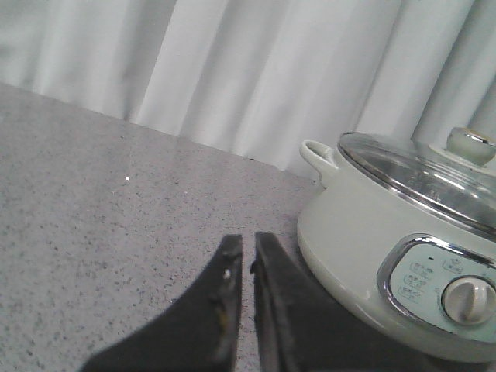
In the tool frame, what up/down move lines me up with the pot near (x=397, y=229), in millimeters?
down: 85
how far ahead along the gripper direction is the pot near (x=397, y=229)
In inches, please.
7.2
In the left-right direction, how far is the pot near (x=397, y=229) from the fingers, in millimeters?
right: 126
